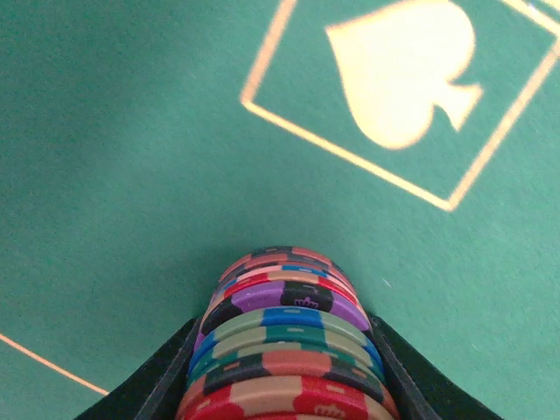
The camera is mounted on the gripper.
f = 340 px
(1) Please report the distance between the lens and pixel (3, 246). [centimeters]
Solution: 8 cm
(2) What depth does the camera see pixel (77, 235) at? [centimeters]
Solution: 8 cm
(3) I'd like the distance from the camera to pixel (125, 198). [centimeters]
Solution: 8 cm
